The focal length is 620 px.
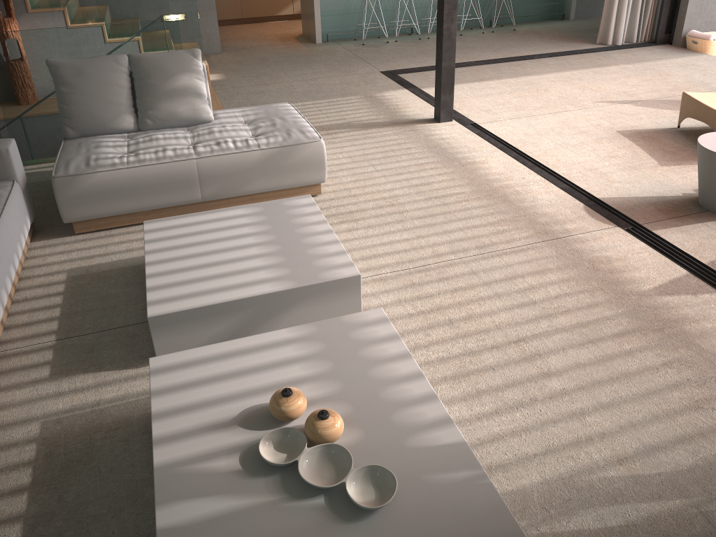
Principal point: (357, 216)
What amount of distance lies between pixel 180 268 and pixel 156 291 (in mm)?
186

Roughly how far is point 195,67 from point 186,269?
72.1 inches

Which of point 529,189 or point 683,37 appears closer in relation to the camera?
point 529,189

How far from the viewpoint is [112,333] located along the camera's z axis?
9.15 feet

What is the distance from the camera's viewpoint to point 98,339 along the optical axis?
275 centimetres

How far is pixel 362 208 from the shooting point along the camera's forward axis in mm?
3850

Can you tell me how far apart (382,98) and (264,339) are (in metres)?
4.05

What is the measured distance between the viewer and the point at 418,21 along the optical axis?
8945 millimetres

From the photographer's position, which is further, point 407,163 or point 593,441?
point 407,163

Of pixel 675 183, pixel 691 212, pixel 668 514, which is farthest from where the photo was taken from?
pixel 675 183

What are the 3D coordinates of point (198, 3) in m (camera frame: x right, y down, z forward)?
(-2.00, -2.68, 7.76)

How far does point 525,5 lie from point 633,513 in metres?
8.70

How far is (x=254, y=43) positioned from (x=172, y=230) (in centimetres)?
601

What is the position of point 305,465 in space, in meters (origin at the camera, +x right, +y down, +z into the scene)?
(-0.15, 0.71, 1.77)

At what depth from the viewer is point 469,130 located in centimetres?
510

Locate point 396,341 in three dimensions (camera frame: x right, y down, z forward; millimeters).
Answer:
(141, 462, 2285)

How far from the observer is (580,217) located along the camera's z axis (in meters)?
3.67

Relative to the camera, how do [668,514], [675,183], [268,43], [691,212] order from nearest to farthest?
1. [668,514]
2. [691,212]
3. [675,183]
4. [268,43]

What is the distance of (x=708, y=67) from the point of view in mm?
6786

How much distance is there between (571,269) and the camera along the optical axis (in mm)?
3154

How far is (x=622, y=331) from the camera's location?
8.84 feet

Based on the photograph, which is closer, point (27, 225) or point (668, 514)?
point (668, 514)

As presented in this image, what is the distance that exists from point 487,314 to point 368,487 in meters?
1.28
